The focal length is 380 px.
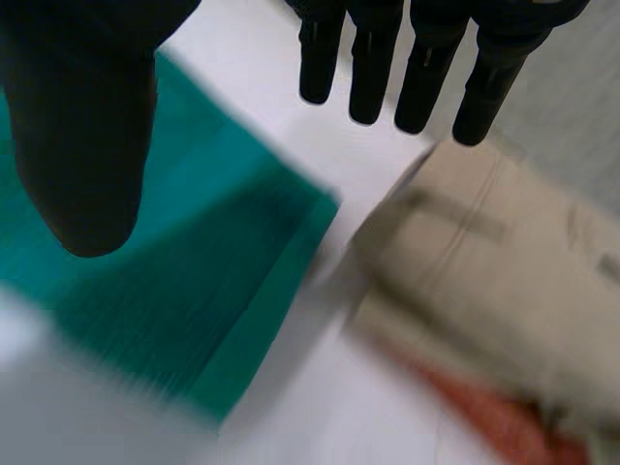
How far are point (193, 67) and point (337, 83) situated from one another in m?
0.229

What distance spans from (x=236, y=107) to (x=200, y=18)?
0.432ft

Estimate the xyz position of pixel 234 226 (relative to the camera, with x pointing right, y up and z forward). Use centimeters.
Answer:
(-4.1, 0.2, 22.1)

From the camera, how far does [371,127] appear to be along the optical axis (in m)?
0.453

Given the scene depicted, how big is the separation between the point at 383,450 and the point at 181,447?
98 millimetres

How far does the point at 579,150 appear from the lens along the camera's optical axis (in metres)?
0.508

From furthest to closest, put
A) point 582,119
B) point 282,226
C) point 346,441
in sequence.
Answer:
point 582,119 → point 282,226 → point 346,441

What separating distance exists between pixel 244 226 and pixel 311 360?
0.085m

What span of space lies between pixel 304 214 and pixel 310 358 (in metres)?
0.103

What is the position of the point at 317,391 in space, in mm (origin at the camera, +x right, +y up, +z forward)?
(5, -78, 184)

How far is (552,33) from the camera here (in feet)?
1.539

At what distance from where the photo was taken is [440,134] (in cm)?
57.5

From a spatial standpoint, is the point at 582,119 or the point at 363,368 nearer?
the point at 363,368

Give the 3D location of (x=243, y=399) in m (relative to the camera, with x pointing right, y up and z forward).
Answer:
(-0.027, -0.073, 0.164)

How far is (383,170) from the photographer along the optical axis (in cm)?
38.9

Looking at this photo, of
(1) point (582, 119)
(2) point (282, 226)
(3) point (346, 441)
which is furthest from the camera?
(1) point (582, 119)

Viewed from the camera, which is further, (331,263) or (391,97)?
(391,97)

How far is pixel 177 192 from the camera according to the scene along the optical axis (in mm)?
214

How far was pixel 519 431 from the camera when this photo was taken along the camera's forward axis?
8.41 inches

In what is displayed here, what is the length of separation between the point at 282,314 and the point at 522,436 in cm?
15.3

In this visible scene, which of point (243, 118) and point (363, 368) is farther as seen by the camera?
point (243, 118)

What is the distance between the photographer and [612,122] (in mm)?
481

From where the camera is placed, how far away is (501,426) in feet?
0.709
